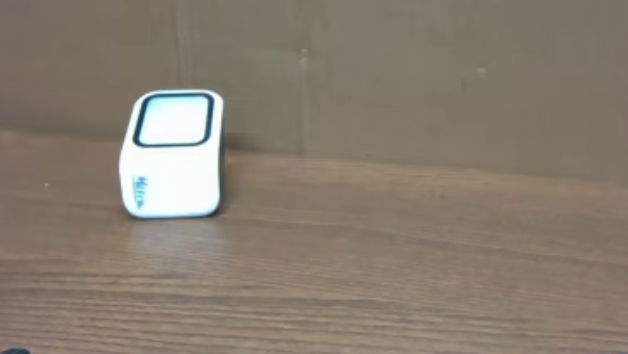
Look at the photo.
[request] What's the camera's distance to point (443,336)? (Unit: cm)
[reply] 37.0cm
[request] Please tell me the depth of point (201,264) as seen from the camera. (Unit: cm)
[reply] 45.4cm
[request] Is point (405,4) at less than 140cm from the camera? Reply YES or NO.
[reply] YES
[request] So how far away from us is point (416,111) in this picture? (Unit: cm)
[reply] 60.4cm
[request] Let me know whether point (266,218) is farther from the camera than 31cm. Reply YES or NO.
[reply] YES
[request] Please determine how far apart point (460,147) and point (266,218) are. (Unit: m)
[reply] 0.236m
